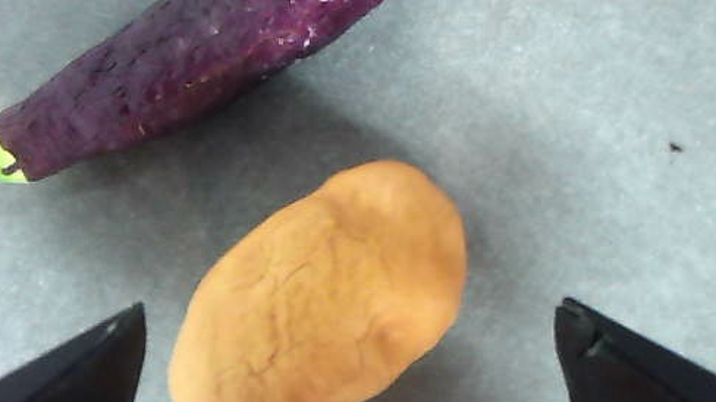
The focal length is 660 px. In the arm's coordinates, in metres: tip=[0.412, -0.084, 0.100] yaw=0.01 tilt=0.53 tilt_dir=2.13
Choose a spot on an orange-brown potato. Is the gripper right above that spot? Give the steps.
Orange-brown potato: at (336, 294)
Going straight down, the gripper lands at: (392, 308)
Gap right in the picture ≈ -0.013 m
Gap up in the picture ≈ 0.004 m
Picture right, in the arm's axes = (cos(yaw), sin(yaw)) = (cos(0.01), sin(0.01)) = (1.000, 0.010)
Picture up, in the arm's axes = (-sin(yaw), cos(yaw)) = (-0.010, 1.000)
Move = gap right × picture right + gap up × picture up = -0.013 × (1.000, 0.010) + 0.004 × (-0.010, 1.000) = (-0.013, 0.004) m
Target = tip + move = (0.412, -0.084) + (-0.013, 0.004) = (0.399, -0.080) m
Length of the move = √((-0.013)² + 0.004²) = 0.014 m
Lined up (within 0.02 m)? 0.014 < 0.02, so yes
